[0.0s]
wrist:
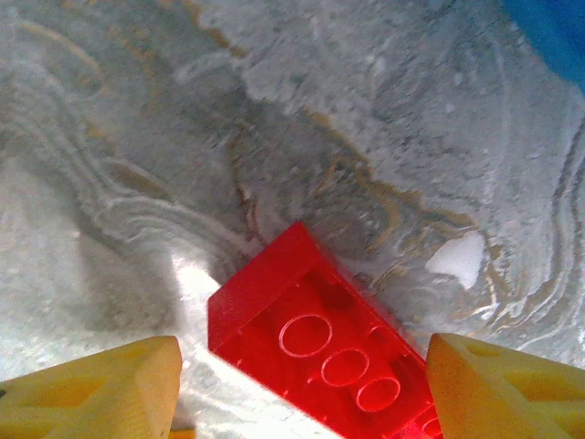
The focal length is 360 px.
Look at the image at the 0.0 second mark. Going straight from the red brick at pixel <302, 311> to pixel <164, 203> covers 4.1 centimeters.
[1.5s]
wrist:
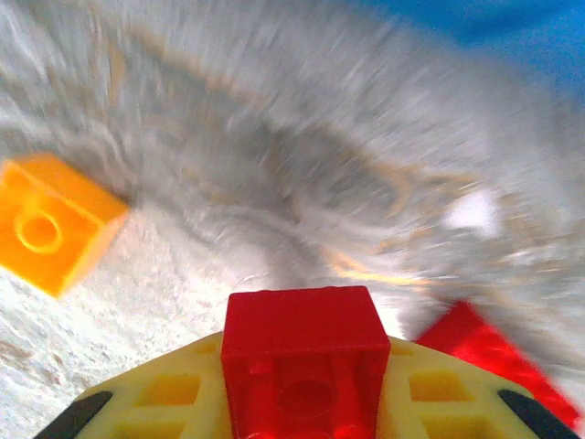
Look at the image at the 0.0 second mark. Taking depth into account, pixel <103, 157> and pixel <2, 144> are 1.9 centimeters apart.
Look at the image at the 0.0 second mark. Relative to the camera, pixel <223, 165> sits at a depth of 8.4 centimeters.
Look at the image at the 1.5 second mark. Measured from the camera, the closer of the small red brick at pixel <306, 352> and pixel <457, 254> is the small red brick at pixel <306, 352>.
